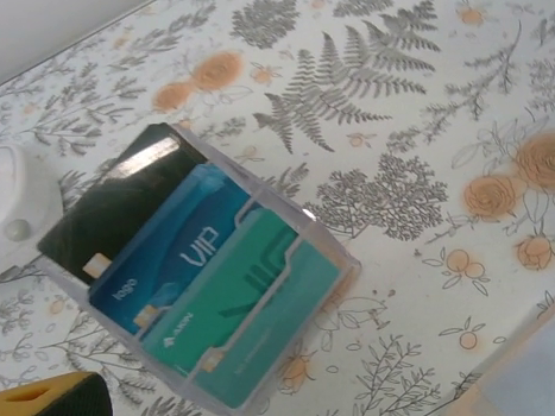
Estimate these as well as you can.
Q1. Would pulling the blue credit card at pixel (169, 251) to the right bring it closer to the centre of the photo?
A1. yes

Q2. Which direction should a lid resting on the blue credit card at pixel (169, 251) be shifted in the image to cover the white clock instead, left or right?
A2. left

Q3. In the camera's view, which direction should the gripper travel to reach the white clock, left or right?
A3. left

